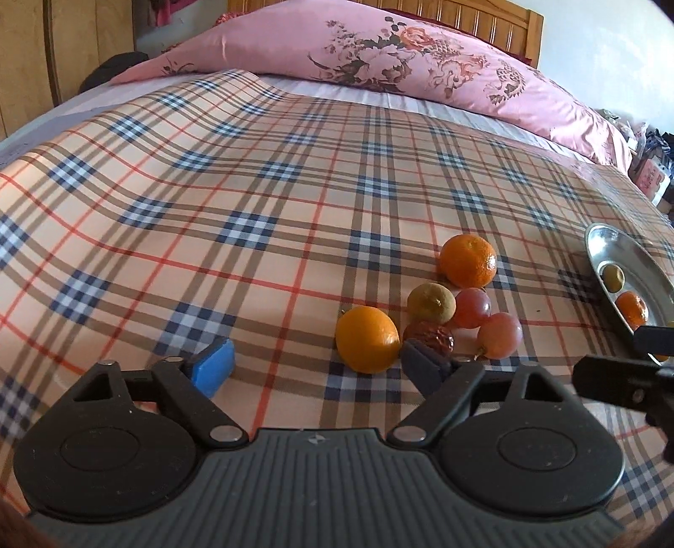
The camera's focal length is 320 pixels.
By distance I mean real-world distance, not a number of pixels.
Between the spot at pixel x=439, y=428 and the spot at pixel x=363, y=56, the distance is 76.2 centimetres.
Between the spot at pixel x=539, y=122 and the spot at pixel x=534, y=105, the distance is 5.4 centimetres.
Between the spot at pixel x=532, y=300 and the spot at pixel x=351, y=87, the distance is 67.1 centimetres.
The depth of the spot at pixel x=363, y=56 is 60.8 centimetres.
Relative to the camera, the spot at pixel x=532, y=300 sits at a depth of 20.6 centimetres.
